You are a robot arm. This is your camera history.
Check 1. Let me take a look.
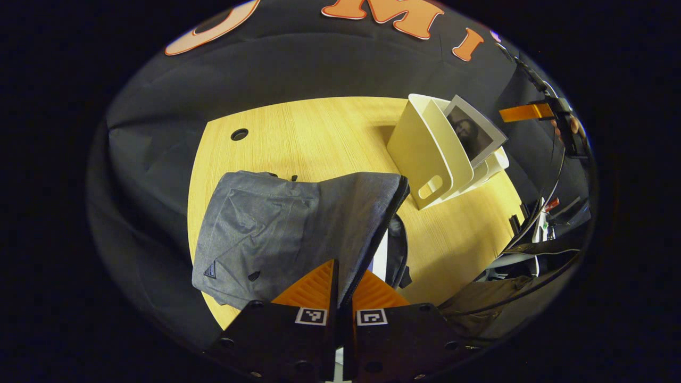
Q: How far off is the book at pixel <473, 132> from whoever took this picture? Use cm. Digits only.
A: 27
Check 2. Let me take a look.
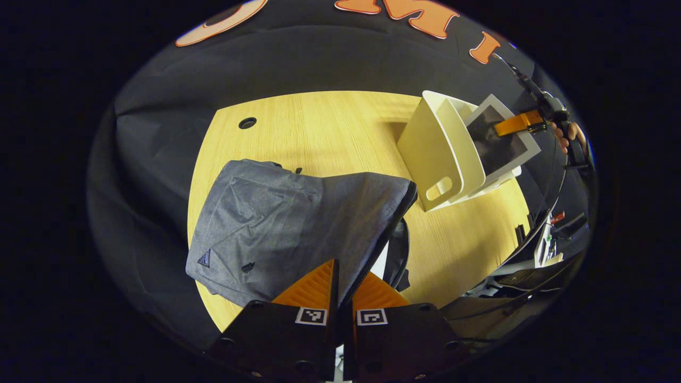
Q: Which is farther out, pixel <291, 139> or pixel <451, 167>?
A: pixel <291, 139>
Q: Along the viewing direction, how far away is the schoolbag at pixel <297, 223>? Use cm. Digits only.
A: 29
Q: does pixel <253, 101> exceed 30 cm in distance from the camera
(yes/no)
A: yes
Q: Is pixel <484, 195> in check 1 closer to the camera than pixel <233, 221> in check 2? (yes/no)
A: no
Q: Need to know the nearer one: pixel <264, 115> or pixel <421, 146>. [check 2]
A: pixel <421, 146>
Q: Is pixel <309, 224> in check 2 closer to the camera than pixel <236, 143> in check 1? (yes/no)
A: yes
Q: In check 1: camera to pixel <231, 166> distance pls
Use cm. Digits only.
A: 37
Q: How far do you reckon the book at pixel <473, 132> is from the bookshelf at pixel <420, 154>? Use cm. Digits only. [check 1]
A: 15
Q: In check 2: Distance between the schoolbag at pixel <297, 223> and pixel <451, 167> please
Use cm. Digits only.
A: 30
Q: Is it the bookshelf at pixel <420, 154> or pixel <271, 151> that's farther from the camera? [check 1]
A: pixel <271, 151>
